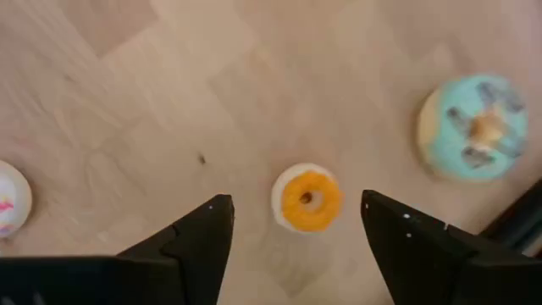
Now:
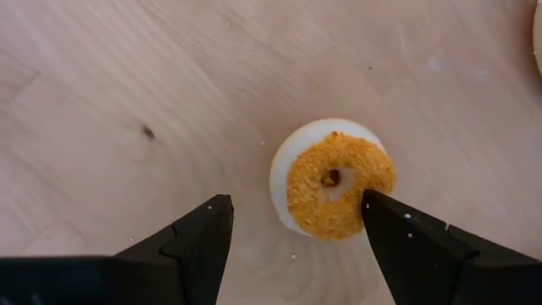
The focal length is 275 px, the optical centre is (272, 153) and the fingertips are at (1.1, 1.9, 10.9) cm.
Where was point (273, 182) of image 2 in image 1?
[273, 195]
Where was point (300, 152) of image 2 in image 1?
[292, 180]
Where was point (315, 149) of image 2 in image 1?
[300, 179]
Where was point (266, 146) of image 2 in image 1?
[271, 175]
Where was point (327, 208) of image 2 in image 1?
[303, 214]
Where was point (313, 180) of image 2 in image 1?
[298, 195]
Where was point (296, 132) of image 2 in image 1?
[289, 168]
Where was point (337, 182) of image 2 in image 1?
[309, 200]
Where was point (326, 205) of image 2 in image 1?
[303, 212]
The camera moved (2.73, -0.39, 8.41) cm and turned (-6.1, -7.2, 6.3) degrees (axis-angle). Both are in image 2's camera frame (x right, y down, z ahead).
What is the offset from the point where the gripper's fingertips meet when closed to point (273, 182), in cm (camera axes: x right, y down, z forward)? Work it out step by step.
In image 1: (273, 195)
Lens distortion: small
With the camera's turn undone = (273, 195) rotated by (6.1, 7.2, -6.3) degrees = (311, 163)
Shift in x = 311 - 273 = 38 px
Pixels from centre = 311 - 272 = 39 px
Depth = (focal length * move right - pixels from centre * move ahead) / shift = (275 * 2.73 - 39 * 8.41) / 38 = (750.75 - 327.99) / 38 = 422.76 / 38 = 11.1 cm
Right of the camera = (x - centre x) * depth / focal length = (273 - 272) * 11.1 / 275 = 0.0 cm
Down from the camera = (y - centre y) * depth / focal length = (182 - 153) * 11.1 / 275 = 1.2 cm
Offset = (right, down, depth) - fingertips = (0.0, 1.2, 11.1) - (1.1, 1.9, 10.9) = (-1.1, -0.7, 0.2) cm
Is that point where the fingertips would close? yes
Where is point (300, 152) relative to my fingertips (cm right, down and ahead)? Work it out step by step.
In image 1: (292, 180)
Lens distortion: small
With the camera's turn undone = (292, 180) rotated by (6.1, 7.2, -6.3) degrees = (328, 147)
Shift in x = 328 - 300 = 28 px
Pixels from centre = 328 - 272 = 56 px
Depth = (focal length * move right - pixels from centre * move ahead) / shift = (275 * 2.73 - 56 * 8.41) / 28 = (750.75 - 470.96) / 28 = 279.79 / 28 = 10.0 cm
Right of the camera = (x - centre x) * depth / focal length = (300 - 272) * 10.0 / 275 = 1.0 cm
Down from the camera = (y - centre y) * depth / focal length = (152 - 153) * 10.0 / 275 = 0.0 cm
Offset = (right, down, depth) - fingertips = (1.0, 0.0, 10.0) - (1.1, 1.9, 10.9) = (-0.1, -1.9, -0.9) cm
Is that point where the fingertips would close? no
